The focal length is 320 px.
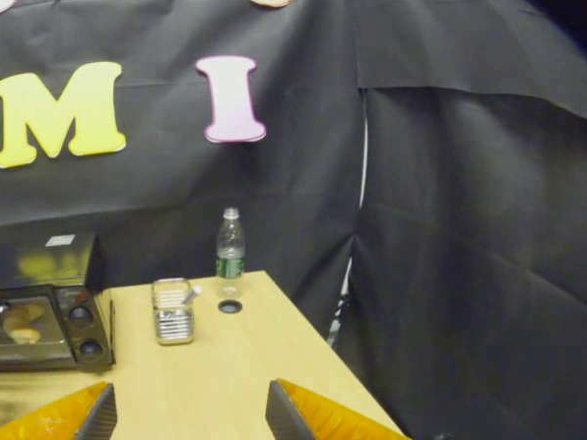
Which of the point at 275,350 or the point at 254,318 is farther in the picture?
the point at 254,318

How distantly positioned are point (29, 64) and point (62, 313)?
75.7cm

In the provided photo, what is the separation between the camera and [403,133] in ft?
2.786

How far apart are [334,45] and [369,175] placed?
19.65 inches

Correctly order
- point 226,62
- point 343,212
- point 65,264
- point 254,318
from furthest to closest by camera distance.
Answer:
point 343,212
point 226,62
point 254,318
point 65,264

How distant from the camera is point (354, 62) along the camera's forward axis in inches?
36.66

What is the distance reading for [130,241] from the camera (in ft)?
2.441

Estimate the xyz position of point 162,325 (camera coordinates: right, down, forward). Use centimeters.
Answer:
(-24.5, 23.0, 53.2)

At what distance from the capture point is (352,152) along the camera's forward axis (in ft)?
3.186

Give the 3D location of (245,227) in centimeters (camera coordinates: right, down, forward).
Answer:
(-13.5, 2.5, 88.8)

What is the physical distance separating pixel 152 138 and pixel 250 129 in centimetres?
26.3

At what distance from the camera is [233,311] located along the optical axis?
2.221 ft

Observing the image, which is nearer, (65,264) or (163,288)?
(65,264)

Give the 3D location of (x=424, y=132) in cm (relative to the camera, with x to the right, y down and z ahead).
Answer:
(38.1, -27.7, 78.8)

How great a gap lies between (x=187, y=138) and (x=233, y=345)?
0.583m

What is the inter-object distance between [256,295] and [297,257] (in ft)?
0.864

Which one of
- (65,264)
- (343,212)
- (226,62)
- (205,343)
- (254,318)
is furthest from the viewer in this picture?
(343,212)

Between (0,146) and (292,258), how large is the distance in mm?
924

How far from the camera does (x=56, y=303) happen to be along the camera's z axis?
0.346 m

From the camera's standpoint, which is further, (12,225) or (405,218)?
(405,218)

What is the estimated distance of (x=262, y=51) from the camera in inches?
31.65

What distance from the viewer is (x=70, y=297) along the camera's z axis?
356mm

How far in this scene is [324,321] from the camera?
3.752ft
